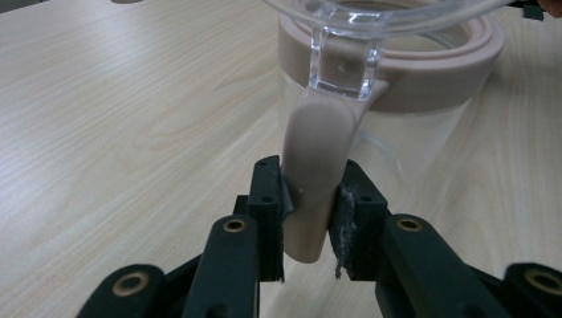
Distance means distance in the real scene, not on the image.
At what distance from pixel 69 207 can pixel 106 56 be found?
183 millimetres

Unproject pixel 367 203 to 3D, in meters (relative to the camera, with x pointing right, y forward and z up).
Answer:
(0.022, 0.072, -0.011)

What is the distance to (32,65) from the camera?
262 mm

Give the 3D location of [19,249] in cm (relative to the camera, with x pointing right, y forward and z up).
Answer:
(-12.7, 13.9, -4.4)

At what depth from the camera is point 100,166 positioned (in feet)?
0.581

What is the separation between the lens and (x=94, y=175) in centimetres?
17.1

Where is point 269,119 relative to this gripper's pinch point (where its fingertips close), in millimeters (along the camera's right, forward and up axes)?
(-18, 97, 36)

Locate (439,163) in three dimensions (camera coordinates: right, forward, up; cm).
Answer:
(10.0, 18.2, -0.3)

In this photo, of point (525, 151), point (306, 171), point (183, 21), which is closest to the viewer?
point (306, 171)

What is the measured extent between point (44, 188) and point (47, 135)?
5.2 cm

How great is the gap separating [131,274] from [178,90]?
0.202m

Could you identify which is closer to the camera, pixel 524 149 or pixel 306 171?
pixel 306 171

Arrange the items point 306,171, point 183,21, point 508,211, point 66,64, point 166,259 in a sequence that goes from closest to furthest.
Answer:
point 306,171 < point 166,259 < point 508,211 < point 66,64 < point 183,21

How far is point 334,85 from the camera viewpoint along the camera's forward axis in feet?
0.212

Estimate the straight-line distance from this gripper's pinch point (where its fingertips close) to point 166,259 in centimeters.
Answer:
7.9

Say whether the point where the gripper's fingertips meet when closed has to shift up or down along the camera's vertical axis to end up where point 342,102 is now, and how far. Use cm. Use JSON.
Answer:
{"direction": "up", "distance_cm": 2.0}

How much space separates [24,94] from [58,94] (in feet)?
0.089

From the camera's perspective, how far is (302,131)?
64 millimetres

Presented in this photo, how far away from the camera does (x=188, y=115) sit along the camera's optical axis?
0.699 feet

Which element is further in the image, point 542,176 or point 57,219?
point 542,176

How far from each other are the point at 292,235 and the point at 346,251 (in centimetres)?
1.7

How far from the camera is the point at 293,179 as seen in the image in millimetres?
74

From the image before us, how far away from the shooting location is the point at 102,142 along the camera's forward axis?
0.192m

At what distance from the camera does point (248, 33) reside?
0.315m

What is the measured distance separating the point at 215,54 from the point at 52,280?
0.221 m

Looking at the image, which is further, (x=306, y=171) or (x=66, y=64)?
(x=66, y=64)

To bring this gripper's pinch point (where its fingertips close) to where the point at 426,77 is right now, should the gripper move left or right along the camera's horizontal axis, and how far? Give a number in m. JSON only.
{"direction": "right", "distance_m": 0.032}
